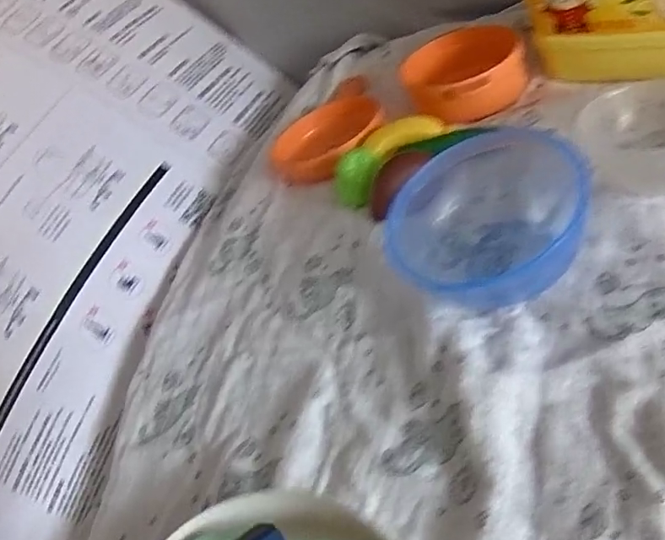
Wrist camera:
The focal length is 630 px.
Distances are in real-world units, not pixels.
The estimated distance from the spot at <440, 494> to the spot at <245, 114> is 0.507 meters.
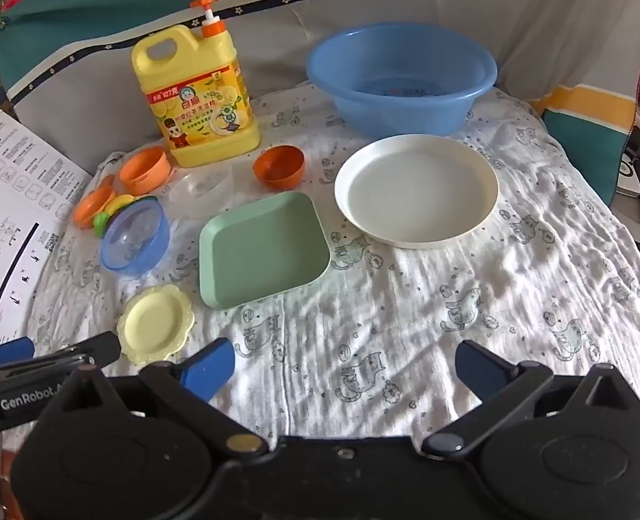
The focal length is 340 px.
The estimated distance from the spot at <402, 189> to the spot at <582, 44> is 0.438 meters.
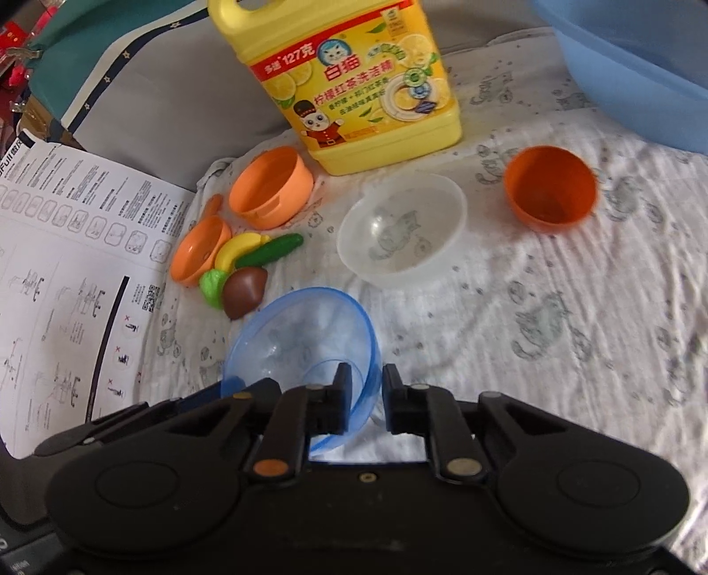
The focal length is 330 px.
The estimated distance from the spot at <193, 184> to the spot at <343, 183> is 0.379 meters.
